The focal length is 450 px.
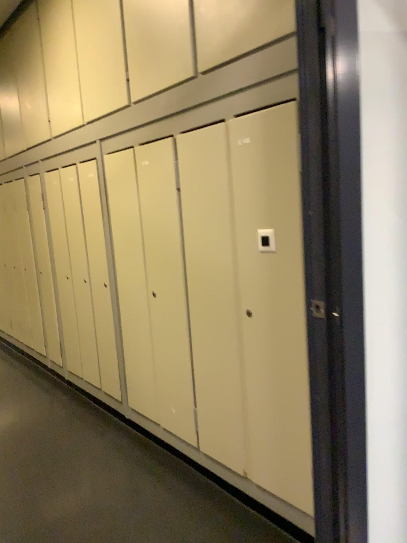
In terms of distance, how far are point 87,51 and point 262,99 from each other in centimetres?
153

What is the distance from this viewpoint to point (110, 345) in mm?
3000

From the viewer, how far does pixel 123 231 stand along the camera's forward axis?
8.72 feet

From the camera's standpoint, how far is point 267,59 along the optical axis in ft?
5.39

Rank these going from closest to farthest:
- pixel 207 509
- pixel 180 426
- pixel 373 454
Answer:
pixel 373 454
pixel 207 509
pixel 180 426

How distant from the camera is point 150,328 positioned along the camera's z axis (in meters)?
2.56

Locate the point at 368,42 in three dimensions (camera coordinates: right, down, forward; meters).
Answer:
(0.50, -0.67, 1.36)

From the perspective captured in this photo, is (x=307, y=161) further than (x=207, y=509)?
No

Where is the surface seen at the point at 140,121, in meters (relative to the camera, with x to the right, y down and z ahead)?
(-0.33, -0.76, 2.38)

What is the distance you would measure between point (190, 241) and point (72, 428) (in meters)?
1.72

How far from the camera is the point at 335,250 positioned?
1318 millimetres

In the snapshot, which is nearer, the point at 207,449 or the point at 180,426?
the point at 207,449

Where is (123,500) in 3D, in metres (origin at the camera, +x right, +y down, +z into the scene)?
(-0.40, 1.17, 2.24)

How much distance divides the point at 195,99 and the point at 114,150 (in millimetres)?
801

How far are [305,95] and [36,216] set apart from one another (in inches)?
119

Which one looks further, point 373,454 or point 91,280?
point 91,280

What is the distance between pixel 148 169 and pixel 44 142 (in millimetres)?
1520

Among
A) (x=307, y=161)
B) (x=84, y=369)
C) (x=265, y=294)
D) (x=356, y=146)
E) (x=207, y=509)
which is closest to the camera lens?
(x=356, y=146)

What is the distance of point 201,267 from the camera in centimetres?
211

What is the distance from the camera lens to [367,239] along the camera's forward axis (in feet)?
4.63

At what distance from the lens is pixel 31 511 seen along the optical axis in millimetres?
2203

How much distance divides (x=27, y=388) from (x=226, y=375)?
95.4 inches

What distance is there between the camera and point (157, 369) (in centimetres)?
257
